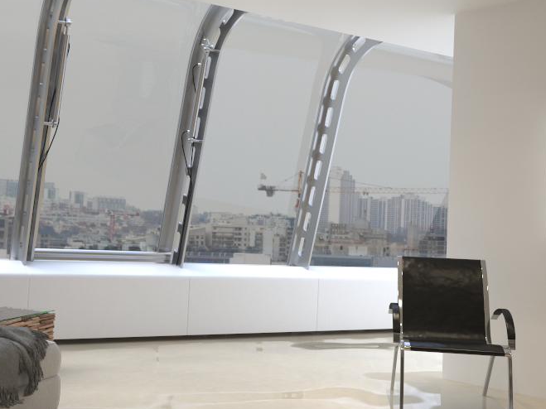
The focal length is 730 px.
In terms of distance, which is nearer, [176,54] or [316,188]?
[176,54]

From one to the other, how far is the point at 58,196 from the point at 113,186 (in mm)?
539

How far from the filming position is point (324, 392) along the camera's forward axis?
5064 millimetres

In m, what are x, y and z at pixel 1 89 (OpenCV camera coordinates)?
(-2.37, -1.00, 6.36)

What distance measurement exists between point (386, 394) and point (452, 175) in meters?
1.83

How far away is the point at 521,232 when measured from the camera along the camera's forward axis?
5410 millimetres

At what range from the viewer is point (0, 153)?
6.50 m

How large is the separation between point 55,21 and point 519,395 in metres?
4.67

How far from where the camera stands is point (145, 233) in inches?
292

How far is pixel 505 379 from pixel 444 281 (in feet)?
2.99

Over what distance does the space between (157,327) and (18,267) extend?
1.40m

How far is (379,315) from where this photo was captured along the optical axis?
8411mm

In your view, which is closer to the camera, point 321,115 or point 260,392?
point 260,392

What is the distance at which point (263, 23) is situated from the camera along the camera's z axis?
7172 millimetres

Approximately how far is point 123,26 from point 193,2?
67 cm

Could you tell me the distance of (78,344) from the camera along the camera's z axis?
21.6ft

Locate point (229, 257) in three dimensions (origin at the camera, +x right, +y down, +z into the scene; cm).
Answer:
(-47, 57, 798)

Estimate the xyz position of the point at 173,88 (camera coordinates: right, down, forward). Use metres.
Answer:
(-0.97, -1.13, 7.14)

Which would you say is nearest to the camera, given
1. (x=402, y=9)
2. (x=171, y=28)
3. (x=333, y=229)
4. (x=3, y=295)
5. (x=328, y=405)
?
(x=328, y=405)

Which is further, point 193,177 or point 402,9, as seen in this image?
point 193,177

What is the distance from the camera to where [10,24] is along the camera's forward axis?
6.24 meters

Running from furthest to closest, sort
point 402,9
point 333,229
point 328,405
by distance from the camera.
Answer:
1. point 333,229
2. point 402,9
3. point 328,405

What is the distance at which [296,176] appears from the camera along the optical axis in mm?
8123
